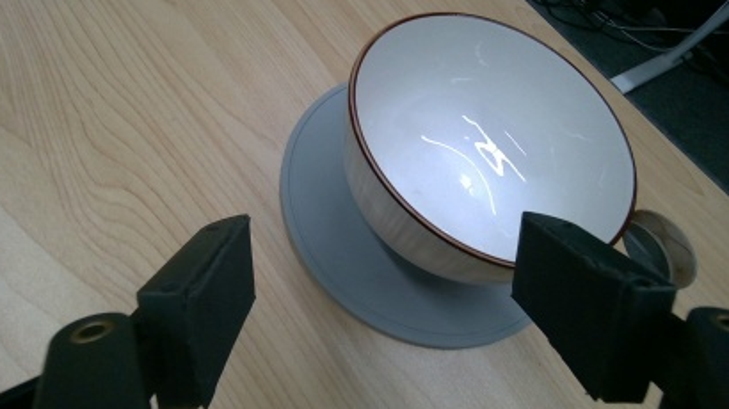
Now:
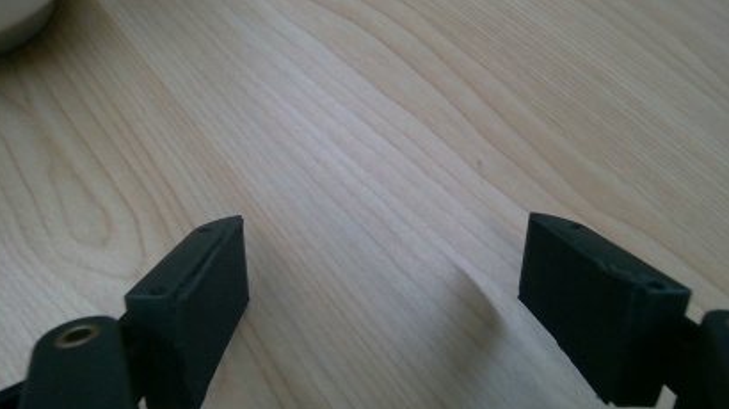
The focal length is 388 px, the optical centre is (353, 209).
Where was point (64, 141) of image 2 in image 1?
out of view
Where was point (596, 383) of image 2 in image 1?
on the gripper
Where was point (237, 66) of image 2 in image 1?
out of view
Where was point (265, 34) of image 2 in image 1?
out of view
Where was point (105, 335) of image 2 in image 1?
on the gripper
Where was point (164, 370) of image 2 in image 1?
on the gripper
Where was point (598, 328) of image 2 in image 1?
on the gripper
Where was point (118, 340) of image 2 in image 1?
on the gripper
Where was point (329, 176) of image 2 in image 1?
out of view
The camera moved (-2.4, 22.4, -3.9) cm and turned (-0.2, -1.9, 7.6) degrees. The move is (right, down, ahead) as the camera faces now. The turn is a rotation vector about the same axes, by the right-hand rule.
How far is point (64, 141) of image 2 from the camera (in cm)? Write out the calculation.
Same point in image 1: out of view, so can't triangulate
Estimated depth ~ 11.6 cm
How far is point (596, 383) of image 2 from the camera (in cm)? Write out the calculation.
Same point in image 1: it moves with the camera, so can't triangulate
Estimated depth ~ 7.0 cm
